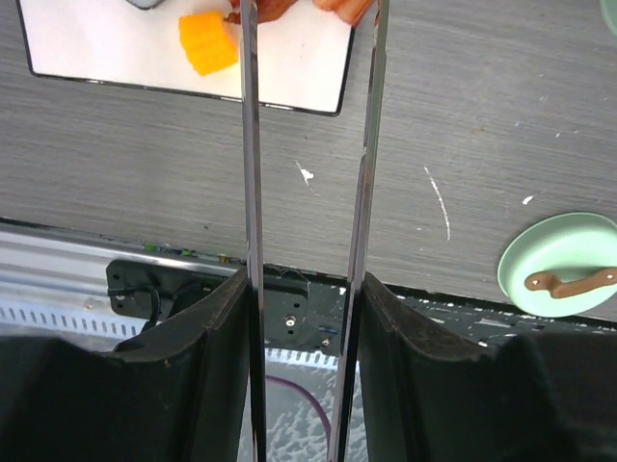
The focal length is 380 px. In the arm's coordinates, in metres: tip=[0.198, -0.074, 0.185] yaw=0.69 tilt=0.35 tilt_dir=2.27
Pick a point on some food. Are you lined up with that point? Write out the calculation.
Food: pixel (207, 41)
Where the gripper would land: (306, 142)
Error right in the image: about -0.059 m
Error up in the image: about 0.075 m
Image right, in the arm's axes = (cos(yaw), sin(yaw)) = (cos(0.69), sin(0.69)) = (0.771, 0.637)
Image up, in the arm's axes = (-sin(yaw), cos(yaw)) = (-0.637, 0.771)
Move = error right * image right + error up * image up = -0.059 * (0.771, 0.637) + 0.075 * (-0.637, 0.771) = (-0.093, 0.020) m
Target = tip + move = (0.198, -0.074) + (-0.093, 0.020) = (0.105, -0.054) m
Distance to move = sqrt((-0.093)^2 + 0.020^2) = 0.095 m
Lined up (within 0.02 m)? 0.095 >= 0.02, so no
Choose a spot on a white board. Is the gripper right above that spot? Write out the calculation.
White board: pixel (96, 48)
Where the gripper would land: (306, 142)
Error right in the image: about -0.139 m
Error up in the image: about 0.068 m
Image right, in the arm's axes = (cos(yaw), sin(yaw)) = (cos(0.69), sin(0.69)) = (0.771, 0.637)
Image up, in the arm's axes = (-sin(yaw), cos(yaw)) = (-0.637, 0.771)
Move = error right * image right + error up * image up = -0.139 * (0.771, 0.637) + 0.068 * (-0.637, 0.771) = (-0.150, -0.036) m
Target = tip + move = (0.198, -0.074) + (-0.150, -0.036) = (0.048, -0.110) m
Distance to move = sqrt((-0.150)^2 + (-0.036)^2) = 0.154 m
Lined up (within 0.02 m)? 0.154 >= 0.02, so no
